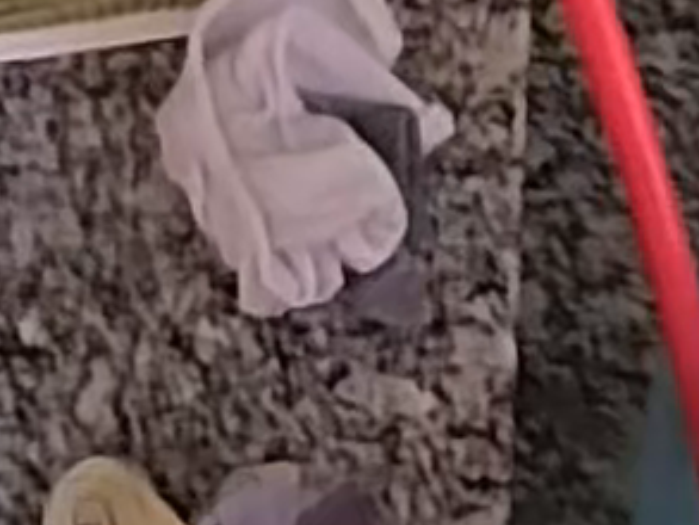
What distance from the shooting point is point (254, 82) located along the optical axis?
674 mm

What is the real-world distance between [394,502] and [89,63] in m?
0.226

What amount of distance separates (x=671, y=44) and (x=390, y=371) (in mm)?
268

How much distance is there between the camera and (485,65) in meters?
0.716

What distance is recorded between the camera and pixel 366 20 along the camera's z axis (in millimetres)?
700

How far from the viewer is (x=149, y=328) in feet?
2.386

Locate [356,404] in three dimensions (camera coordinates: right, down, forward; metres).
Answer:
(0.003, 0.057, 0.703)

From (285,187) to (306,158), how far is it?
13 mm

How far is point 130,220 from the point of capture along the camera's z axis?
73.8 cm

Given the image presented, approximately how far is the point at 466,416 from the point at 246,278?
0.103m

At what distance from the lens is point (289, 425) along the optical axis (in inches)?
27.84

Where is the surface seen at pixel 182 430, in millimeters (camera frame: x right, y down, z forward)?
(-67, 69, 716)

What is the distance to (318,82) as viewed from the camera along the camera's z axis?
26.74 inches

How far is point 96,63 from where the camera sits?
0.753 m

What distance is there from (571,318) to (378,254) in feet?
0.700

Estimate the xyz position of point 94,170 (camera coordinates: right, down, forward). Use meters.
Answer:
(-0.104, -0.037, 0.744)

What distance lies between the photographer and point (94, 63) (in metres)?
0.753
